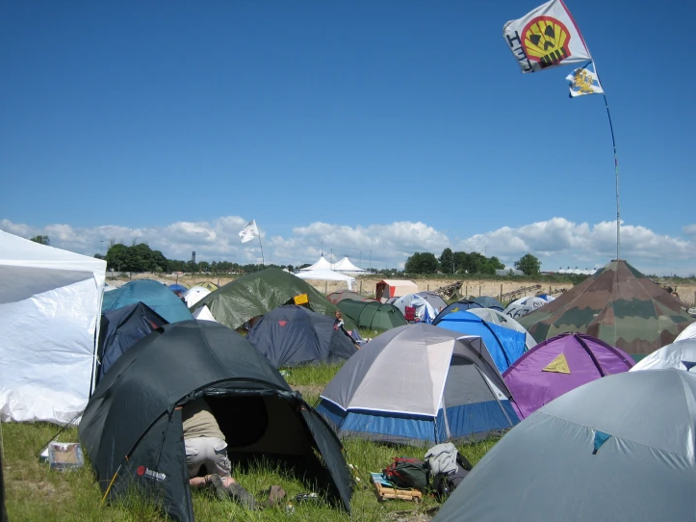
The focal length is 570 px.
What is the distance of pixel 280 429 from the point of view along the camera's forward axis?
24.6ft

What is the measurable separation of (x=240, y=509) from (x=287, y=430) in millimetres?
1899

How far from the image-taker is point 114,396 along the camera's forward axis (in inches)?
255

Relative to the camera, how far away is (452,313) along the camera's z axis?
13480mm

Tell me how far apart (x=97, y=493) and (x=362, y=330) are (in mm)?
16764

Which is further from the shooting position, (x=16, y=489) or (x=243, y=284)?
(x=243, y=284)

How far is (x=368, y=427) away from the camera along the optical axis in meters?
7.74

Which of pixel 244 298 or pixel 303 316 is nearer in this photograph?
pixel 303 316

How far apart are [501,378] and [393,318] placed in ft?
45.2

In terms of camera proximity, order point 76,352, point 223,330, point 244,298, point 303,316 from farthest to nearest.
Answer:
point 244,298, point 303,316, point 76,352, point 223,330

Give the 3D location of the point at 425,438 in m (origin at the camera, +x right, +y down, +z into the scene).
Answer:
(1.01, 2.33, 7.54)

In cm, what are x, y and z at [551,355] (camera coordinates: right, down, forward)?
(340, 159, 961)

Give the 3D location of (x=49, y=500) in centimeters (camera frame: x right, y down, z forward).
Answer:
(-292, 234, 562)

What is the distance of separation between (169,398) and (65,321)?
148 inches

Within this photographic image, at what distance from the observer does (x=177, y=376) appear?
20.1 ft

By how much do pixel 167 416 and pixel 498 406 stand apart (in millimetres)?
4750

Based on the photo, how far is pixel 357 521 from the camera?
544 cm

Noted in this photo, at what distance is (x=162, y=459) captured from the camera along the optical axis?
18.0 ft

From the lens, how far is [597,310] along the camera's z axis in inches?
556

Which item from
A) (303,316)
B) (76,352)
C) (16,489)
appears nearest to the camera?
(16,489)

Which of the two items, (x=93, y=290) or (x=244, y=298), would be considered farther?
(x=244, y=298)

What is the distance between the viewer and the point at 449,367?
7920 mm

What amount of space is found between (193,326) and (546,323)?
10.1 metres
